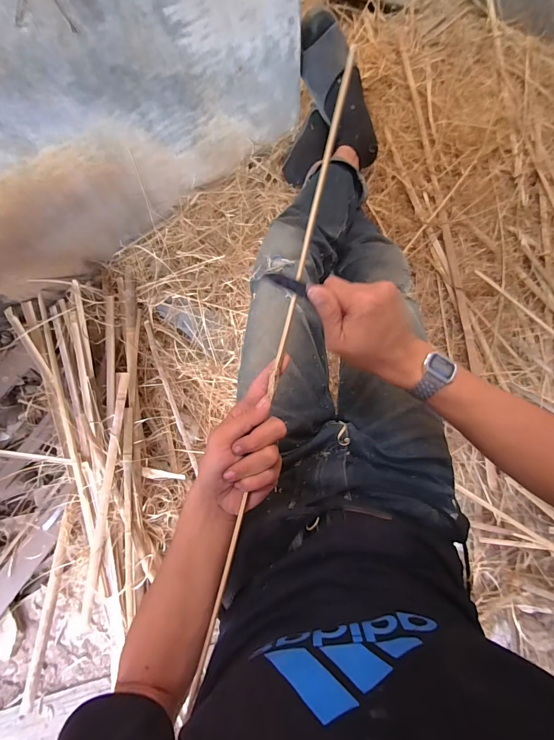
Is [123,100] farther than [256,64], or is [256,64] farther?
[256,64]

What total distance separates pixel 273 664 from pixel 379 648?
9.0cm

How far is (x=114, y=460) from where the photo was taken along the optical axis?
0.81 metres

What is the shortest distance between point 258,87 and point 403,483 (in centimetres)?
88.7

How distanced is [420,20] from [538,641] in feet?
5.50

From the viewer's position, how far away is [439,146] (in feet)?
3.01

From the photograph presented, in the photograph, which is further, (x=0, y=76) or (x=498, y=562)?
(x=498, y=562)

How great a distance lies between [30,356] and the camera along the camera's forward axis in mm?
911

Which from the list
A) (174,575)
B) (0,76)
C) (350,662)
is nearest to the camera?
(350,662)

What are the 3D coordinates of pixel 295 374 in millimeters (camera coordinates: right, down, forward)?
(30, 7, 563)

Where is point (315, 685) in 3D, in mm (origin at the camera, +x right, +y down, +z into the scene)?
(29, 238, 262)

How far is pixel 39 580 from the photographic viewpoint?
0.84 meters

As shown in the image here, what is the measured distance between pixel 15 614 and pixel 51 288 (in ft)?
2.67

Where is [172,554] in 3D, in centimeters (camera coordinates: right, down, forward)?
(-11.4, 20.1, 38.0)

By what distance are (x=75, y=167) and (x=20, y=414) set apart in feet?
2.06

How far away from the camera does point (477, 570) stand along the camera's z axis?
787 millimetres

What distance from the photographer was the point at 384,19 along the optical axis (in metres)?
1.07

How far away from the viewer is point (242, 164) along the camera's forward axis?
964 millimetres

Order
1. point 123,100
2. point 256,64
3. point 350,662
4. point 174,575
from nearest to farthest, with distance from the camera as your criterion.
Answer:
point 350,662
point 174,575
point 123,100
point 256,64

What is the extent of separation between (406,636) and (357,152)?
35.39 inches

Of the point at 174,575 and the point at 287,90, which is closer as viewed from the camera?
the point at 174,575

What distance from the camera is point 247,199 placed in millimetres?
953

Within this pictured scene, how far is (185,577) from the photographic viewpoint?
0.37 m
